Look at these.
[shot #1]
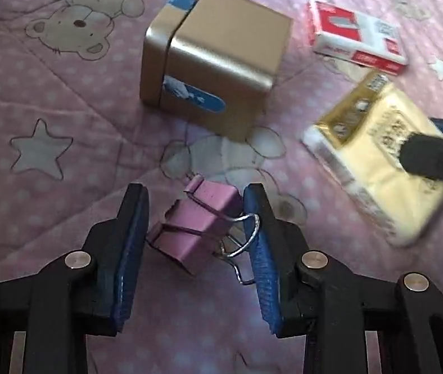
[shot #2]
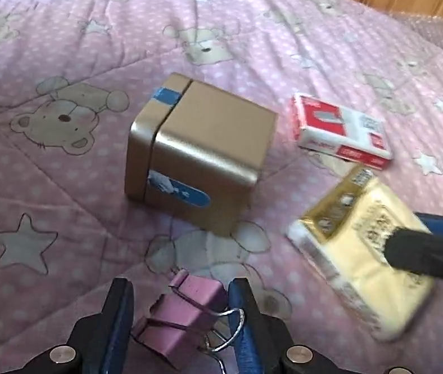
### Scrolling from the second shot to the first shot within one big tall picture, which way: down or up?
down

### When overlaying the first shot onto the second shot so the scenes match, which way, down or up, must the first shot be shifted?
down

